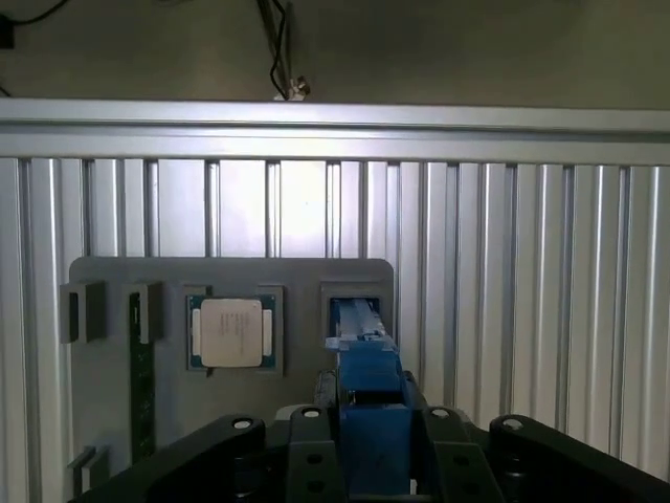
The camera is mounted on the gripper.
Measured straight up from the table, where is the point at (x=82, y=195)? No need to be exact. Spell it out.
Zero centimetres.
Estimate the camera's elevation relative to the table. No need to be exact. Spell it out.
Twenty-seven centimetres.
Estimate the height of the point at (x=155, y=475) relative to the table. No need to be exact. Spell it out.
Nineteen centimetres.
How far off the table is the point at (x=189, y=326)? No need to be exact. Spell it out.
Two centimetres.
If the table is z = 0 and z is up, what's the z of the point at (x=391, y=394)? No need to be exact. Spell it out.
Sixteen centimetres.
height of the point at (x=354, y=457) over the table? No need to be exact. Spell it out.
Sixteen centimetres.
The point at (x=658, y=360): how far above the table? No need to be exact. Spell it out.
Zero centimetres.
